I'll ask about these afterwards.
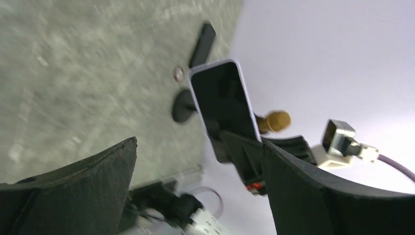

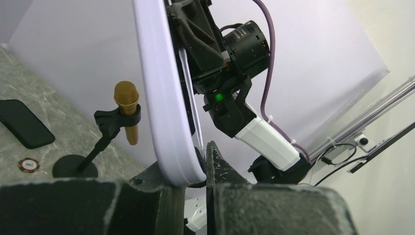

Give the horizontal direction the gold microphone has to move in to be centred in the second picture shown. Right
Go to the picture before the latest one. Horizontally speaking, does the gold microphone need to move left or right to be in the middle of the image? Left
